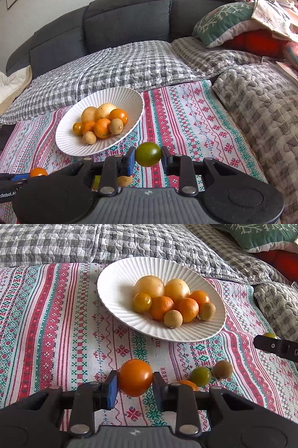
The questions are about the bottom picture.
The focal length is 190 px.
Prompt: How far is it from the grey checked quilt @ (41, 230) over to the green tomato @ (200, 375)? Give it in mm. A rough figure will do.
Response: 418 mm

Prompt: Let's figure out how wide the orange tomato @ (135, 378) is. Give it in mm. A rough figure will do.
Response: 28 mm

Prompt: Roughly how far is the orange tomato @ (135, 378) from the patterned cloth @ (16, 336) in the actual scene? Give it in mm. A rough figure will do.
Response: 184 mm

Prompt: how far away is the green cushion @ (257, 227) from the camera in this shot
Give it in mm. A rough figure will do.
Response: 437 mm

